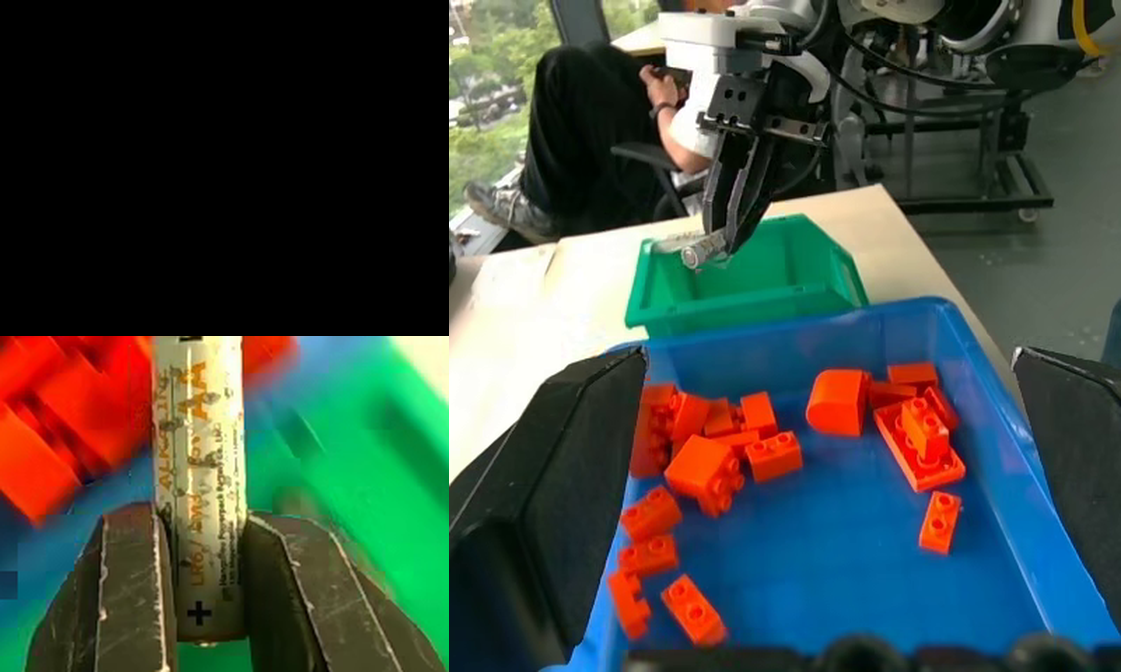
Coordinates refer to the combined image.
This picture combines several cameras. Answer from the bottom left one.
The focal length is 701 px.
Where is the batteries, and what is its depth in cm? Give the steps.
Location: (197, 453)
Edges: (155, 479), (245, 477)
Size in the image = √((245 - 155)² + (479 - 477)²) = 90 px
Physical size ≈ 1.4 cm
Distance = focal length × physical size / size in the image = 701 × 1.4 / 90 = 10.9 cm
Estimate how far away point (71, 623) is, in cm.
7.4
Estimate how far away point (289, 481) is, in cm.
19.5
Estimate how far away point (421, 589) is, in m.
0.194
